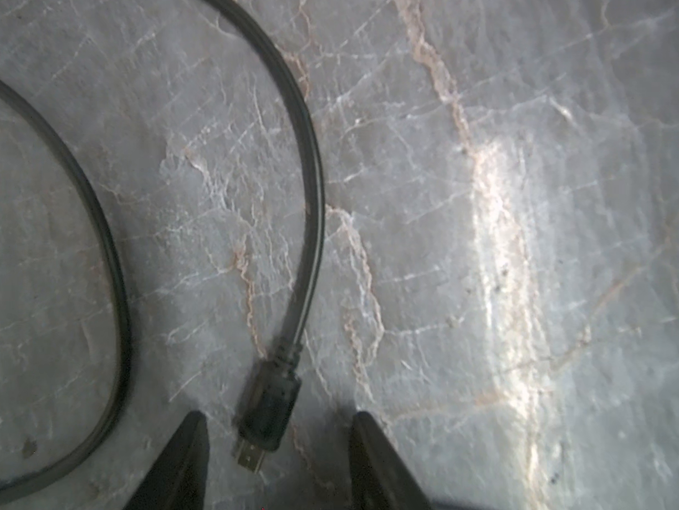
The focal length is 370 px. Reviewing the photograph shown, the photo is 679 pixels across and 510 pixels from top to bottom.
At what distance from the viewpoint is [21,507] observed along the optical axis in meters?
0.097

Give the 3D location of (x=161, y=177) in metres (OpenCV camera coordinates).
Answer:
(-0.051, -0.021, 0.098)

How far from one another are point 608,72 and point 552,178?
0.097ft

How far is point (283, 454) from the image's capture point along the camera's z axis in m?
0.103

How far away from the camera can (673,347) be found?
109mm

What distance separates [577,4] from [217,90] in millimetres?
98

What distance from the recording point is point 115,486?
3.91 inches

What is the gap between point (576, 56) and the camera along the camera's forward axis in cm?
10.6

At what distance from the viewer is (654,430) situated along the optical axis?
0.358 ft

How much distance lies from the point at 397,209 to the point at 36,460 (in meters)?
0.122

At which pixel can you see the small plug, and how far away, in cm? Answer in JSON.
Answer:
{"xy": [269, 406], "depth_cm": 9.8}

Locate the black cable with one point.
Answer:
[312, 180]

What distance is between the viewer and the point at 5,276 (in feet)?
0.313

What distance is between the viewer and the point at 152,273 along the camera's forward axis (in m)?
0.099

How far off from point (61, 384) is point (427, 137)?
122mm

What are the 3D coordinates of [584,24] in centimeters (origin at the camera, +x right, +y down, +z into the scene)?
(6.3, -5.7, 10.6)
